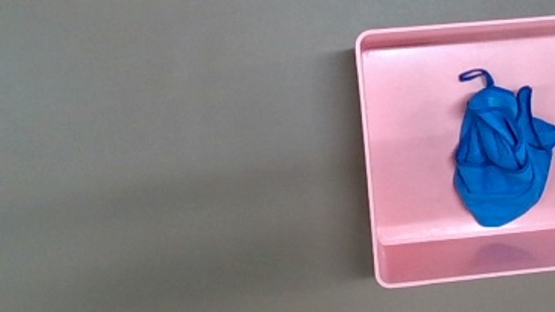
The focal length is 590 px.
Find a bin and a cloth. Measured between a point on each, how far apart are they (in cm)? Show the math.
Bin: pixel (532, 261), depth ≈ 58.7 cm
Cloth: pixel (502, 159), depth ≈ 61.1 cm
Offset across the image ≈ 10.4 cm
Depth offset = 61.1 − 58.7 = 2.4 cm
Total distance = √(offset across the image² + depth offset²) = √(10.4² + 2.4²) = 10.7 cm
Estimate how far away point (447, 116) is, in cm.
63.7
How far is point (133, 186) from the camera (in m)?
0.63
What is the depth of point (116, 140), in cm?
62.7
